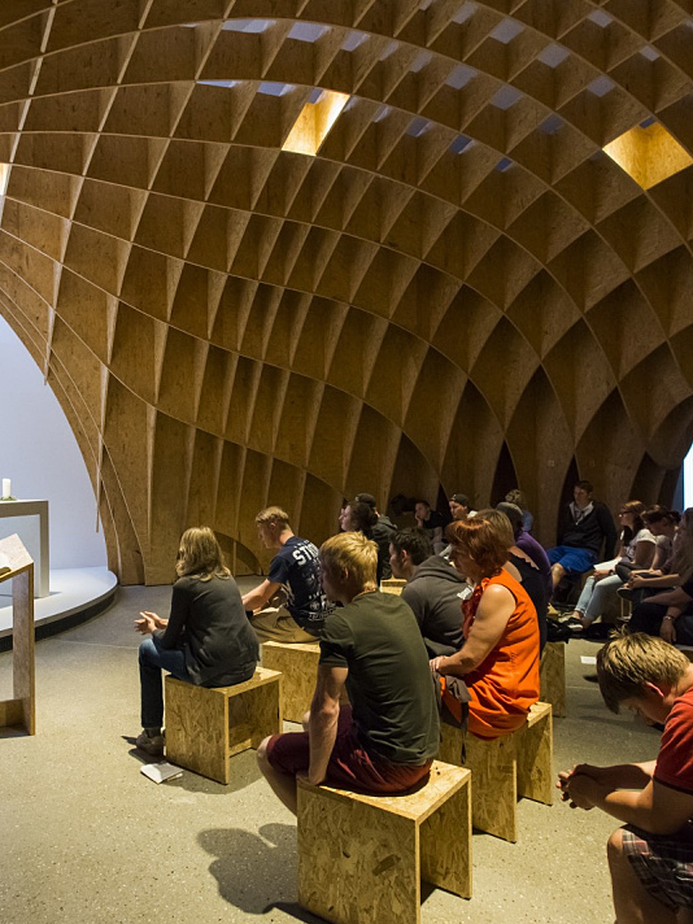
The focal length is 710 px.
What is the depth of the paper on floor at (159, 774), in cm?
504.7
